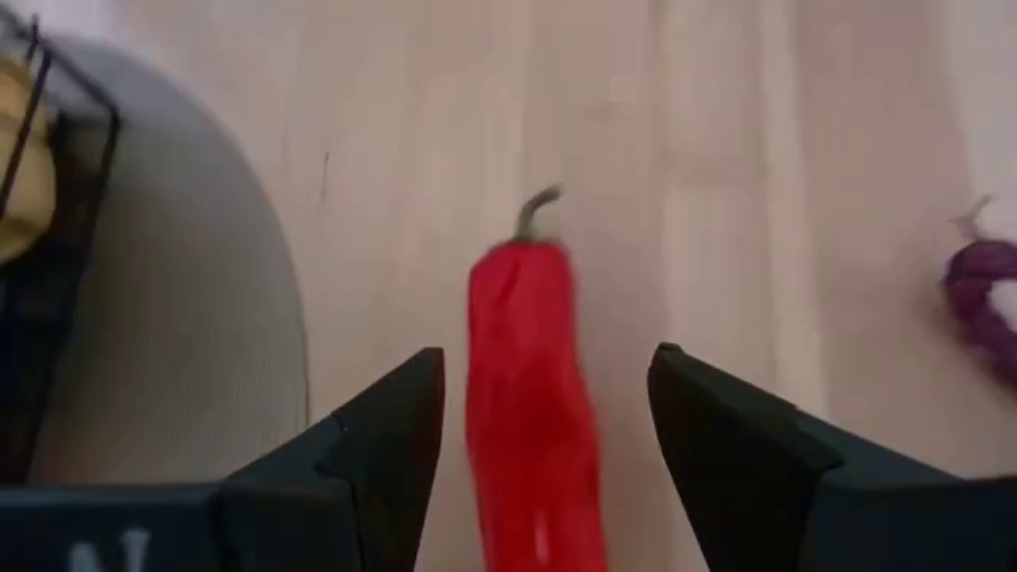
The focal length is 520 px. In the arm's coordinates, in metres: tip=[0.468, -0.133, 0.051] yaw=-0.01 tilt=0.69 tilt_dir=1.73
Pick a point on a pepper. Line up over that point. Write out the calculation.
Pepper: at (533, 429)
Where the gripper would land: (560, 382)
Gap right in the picture: about -0.007 m
Gap up in the picture: about -0.011 m
Picture right, in the arm's axes = (cos(yaw), sin(yaw)) = (cos(-0.01), sin(-0.01)) = (1.000, -0.010)
Picture up, in the arm's axes = (-sin(yaw), cos(yaw)) = (0.010, 1.000)
Move = gap right * picture right + gap up * picture up = -0.007 * (1.000, -0.010) + (-0.011) * (0.010, 1.000) = (-0.007, -0.011) m
Goal = tip + move = (0.468, -0.133) + (-0.007, -0.011) = (0.461, -0.144) m
Distance to move = sqrt((-0.007)^2 + (-0.011)^2) = 0.013 m
Lined up already (within 0.02 m)? 0.013 < 0.02, so yes
